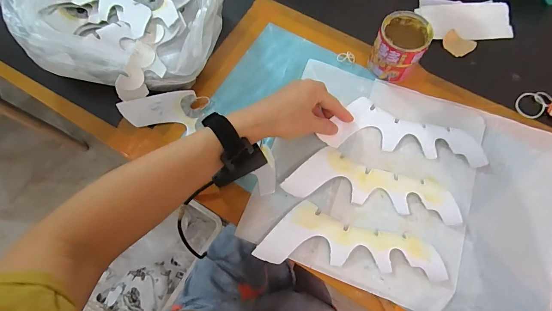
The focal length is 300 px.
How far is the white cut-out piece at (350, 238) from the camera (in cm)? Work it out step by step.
Edge pixels: (252, 252), (448, 275)
Real size: about 23.1 cm
Size in pixels = sqrt((448 - 252)^2 + (275 - 252)^2) = 197 px
Distance from the camera = focal length * real size / size in pixels = 300 * 23.1 / 197 = 35.2 cm
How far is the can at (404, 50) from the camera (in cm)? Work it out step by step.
Edge pixels: (414, 12), (380, 79)
Real size: about 10.4 cm
Size in pixels = sqrt((414 - 380)^2 + (79 - 12)^2) = 75 px
Distance from the camera = focal length * real size / size in pixels = 300 * 10.4 / 75 = 41.6 cm
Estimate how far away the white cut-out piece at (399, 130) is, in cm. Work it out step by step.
Edge pixels: (317, 134), (487, 158)
Real size: about 23.1 cm
Size in pixels = sqrt((487 - 317)^2 + (158 - 134)^2) = 172 px
Distance from the camera = focal length * real size / size in pixels = 300 * 23.1 / 172 = 40.3 cm
